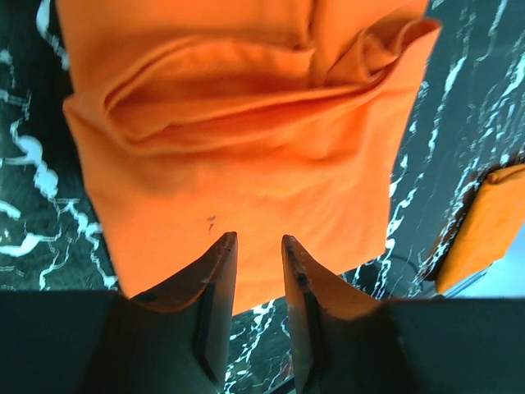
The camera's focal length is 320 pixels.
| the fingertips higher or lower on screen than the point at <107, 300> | higher |
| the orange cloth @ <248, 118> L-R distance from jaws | 0.6 centimetres to the left |
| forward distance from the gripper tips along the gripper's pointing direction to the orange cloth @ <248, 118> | 5.0 centimetres |
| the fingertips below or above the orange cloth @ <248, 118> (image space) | below |
